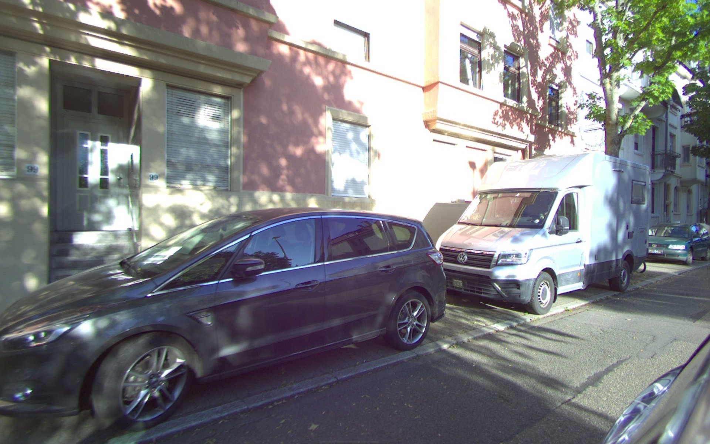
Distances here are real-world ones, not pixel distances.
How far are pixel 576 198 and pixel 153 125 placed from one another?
7.79 metres

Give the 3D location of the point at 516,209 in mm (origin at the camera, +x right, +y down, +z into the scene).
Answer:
(3625, -179, 8004)

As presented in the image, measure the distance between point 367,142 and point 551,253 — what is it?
480 centimetres

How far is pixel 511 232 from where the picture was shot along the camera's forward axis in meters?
6.14

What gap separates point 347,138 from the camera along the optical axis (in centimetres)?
878

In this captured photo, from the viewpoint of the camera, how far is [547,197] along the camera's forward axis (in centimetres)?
767

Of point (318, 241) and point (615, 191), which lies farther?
point (615, 191)

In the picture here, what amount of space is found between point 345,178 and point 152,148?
4108 mm

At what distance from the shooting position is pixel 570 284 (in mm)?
6630

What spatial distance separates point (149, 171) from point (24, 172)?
1.59m

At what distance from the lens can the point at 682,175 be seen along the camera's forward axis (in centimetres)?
2545

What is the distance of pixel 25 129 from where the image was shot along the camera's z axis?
5.26 meters

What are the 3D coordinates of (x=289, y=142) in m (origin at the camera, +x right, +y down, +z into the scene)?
(-1.28, -1.53, 7.73)

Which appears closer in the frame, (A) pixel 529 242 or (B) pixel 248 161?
(A) pixel 529 242

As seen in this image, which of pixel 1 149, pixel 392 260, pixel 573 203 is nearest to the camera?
pixel 392 260

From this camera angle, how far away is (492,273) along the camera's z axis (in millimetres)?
5883

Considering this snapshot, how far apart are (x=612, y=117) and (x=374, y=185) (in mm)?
7591

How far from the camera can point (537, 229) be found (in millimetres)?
6112

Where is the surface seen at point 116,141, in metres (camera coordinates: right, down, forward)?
(-4.85, -1.52, 7.62)

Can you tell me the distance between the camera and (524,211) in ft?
25.4

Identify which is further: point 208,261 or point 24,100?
point 24,100

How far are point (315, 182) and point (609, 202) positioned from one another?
6018 millimetres

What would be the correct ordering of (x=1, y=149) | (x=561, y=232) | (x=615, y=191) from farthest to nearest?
(x=615, y=191)
(x=561, y=232)
(x=1, y=149)
